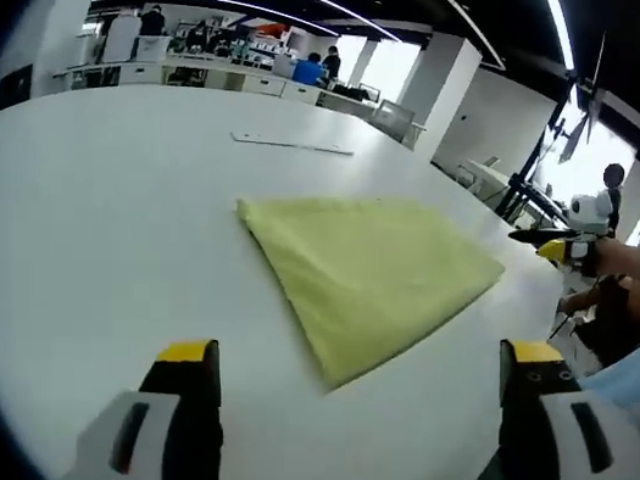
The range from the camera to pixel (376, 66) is 204 inches.
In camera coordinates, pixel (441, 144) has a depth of 182 inches.
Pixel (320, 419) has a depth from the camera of 5 inches.
